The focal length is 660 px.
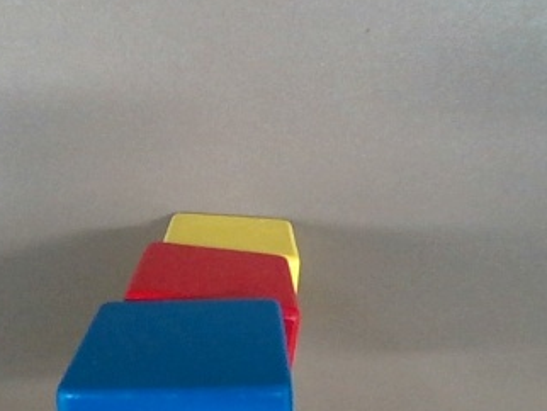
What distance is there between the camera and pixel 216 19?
253mm

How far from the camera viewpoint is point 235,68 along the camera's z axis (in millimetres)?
258

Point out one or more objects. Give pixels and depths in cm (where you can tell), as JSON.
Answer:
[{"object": "small matte crimson red cube", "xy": [216, 292], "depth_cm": 19.3}, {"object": "small matte bright yellow cube", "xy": [235, 240]}]

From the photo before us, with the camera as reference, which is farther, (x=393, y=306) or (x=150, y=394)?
(x=393, y=306)

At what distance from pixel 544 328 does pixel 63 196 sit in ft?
0.704

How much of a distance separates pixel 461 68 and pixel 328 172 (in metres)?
0.064

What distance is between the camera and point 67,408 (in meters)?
0.134

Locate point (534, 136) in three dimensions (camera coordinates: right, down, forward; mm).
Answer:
(103, -27, 271)

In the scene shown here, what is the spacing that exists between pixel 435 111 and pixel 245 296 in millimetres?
121

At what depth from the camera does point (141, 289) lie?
7.48 inches

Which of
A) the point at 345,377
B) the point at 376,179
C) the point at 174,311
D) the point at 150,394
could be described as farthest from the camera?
the point at 345,377

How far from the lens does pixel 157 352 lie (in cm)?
15.1

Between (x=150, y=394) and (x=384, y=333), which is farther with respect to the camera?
(x=384, y=333)

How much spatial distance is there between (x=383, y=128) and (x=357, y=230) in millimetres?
43

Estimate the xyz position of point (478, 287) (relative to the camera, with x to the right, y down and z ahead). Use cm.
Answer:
(8.7, 3.6, 28.7)

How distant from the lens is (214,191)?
0.887 feet

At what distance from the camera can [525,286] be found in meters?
0.288

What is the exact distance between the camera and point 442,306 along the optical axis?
11.36 inches
